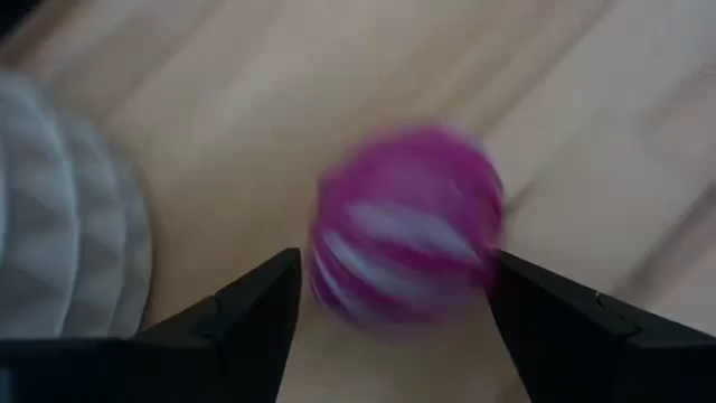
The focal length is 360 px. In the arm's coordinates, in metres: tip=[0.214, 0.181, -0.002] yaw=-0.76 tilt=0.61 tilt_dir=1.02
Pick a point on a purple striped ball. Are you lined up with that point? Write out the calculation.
Purple striped ball: at (404, 241)
Spot straight below the gripper: (393, 267)
Offset right in the image ≈ 0.003 m
Offset up in the image ≈ 0.006 m
Image right, in the arm's axes = (cos(yaw), sin(yaw)) = (cos(-0.76), sin(-0.76)) = (0.725, -0.689)
Image up, in the arm's axes = (-sin(yaw), cos(yaw)) = (0.689, 0.725)
Move = offset right × image right + offset up × image up = 0.003 × (0.725, -0.689) + 0.006 × (0.689, 0.725) = (0.006, 0.002) m
Goal = tip + move = (0.214, 0.181) + (0.006, 0.002) = (0.220, 0.183) m
Distance to move = √(0.006² + 0.002²) = 0.006 m
Lined up (within 0.02 m)? 0.006 < 0.02, so yes
